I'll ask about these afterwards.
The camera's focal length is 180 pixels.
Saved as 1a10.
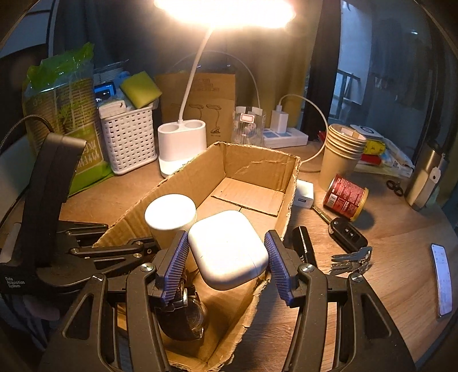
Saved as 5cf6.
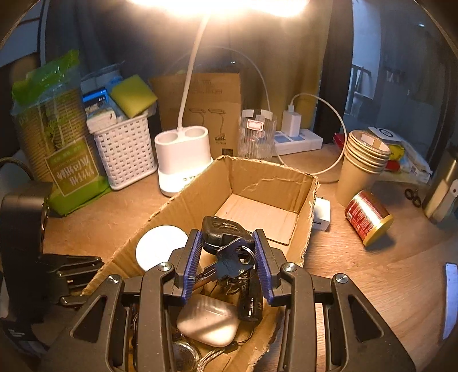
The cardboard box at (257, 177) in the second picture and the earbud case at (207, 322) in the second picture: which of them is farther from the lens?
cardboard box

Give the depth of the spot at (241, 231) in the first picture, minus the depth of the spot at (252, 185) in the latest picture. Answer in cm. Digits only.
-13.4

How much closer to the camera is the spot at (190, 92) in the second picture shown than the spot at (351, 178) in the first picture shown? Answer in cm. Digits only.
6.2

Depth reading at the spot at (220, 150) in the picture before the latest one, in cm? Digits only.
27.5

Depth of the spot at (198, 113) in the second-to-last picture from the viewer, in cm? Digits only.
33.4

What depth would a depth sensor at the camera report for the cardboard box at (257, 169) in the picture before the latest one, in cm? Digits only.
27.1

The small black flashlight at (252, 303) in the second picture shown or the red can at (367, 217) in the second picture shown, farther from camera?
red can

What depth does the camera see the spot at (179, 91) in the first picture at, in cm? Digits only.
30.1

